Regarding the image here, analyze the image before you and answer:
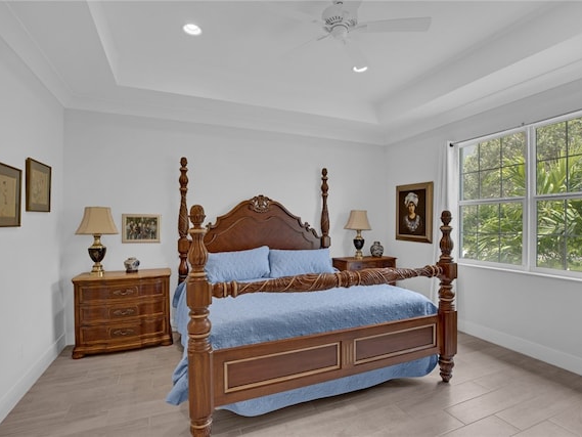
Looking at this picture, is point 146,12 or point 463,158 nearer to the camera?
point 146,12

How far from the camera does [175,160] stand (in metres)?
4.14

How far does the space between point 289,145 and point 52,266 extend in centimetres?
307

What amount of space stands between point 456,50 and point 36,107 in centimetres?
381

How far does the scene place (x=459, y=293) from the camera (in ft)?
13.5

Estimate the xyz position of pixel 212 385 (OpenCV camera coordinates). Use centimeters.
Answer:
(-46, 98, 200)

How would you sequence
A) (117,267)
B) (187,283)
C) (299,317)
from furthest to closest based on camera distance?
(117,267) > (299,317) > (187,283)

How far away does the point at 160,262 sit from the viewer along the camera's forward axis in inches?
160

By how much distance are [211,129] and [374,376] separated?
10.9 ft

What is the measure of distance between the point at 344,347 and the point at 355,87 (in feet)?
10.0

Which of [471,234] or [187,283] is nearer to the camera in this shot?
[187,283]

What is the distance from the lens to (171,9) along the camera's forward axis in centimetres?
262

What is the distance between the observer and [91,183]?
12.5ft

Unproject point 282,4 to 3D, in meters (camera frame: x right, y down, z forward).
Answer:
(-0.06, -1.61, 2.55)

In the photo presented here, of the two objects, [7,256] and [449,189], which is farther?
[449,189]

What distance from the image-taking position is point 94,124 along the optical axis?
3831 mm

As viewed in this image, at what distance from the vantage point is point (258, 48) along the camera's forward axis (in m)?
3.19

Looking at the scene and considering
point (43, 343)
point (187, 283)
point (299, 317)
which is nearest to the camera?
point (187, 283)

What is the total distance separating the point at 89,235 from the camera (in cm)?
380

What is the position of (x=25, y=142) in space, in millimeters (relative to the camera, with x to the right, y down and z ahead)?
(-2115, -603, 2756)

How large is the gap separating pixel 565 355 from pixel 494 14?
3.01 metres

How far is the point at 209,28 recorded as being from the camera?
2862 mm

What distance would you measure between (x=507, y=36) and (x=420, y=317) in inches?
97.9
